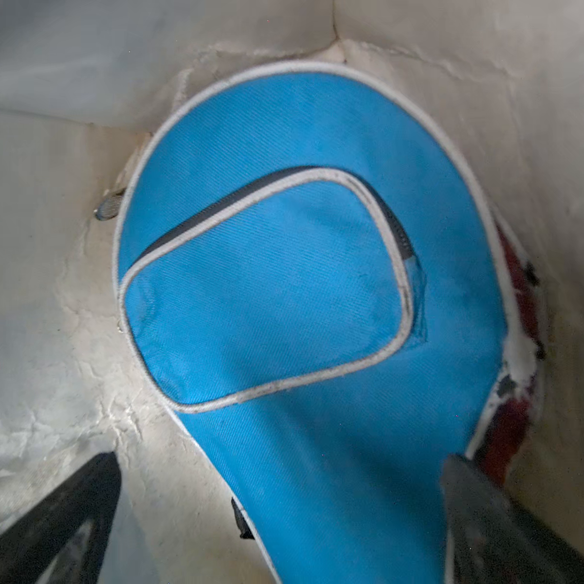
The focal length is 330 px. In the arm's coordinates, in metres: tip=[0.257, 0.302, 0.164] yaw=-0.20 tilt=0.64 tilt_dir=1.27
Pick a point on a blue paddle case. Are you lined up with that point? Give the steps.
Blue paddle case: pixel (286, 303)
Spot straight below the gripper: (277, 427)
Offset right in the image ≈ 0.002 m
Offset up in the image ≈ 0.051 m
Image right, in the arm's axes = (cos(yaw), sin(yaw)) = (cos(-0.20), sin(-0.20)) = (0.980, -0.199)
Image up, in the arm's axes = (-sin(yaw), cos(yaw)) = (0.199, 0.980)
Move = offset right × image right + offset up × image up = 0.002 × (0.980, -0.199) + 0.051 × (0.199, 0.980) = (0.012, 0.050) m
Goal = tip + move = (0.257, 0.302) + (0.012, 0.050) = (0.269, 0.352) m
Distance to move = √(0.012² + 0.050²) = 0.051 m
Lined up (within 0.02 m)? 0.051 ≥ 0.02, so no
